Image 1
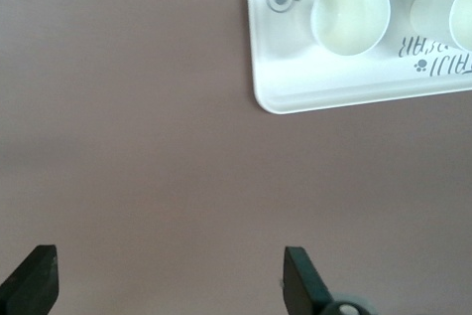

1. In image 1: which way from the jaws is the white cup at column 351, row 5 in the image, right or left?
right
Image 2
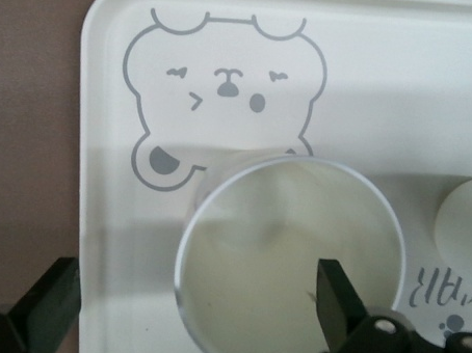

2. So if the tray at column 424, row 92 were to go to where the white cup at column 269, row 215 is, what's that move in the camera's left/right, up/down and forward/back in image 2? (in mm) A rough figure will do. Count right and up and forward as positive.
-87, -64, -13
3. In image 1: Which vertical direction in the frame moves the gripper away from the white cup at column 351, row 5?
down
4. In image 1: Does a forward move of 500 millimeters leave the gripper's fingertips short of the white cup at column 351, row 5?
no
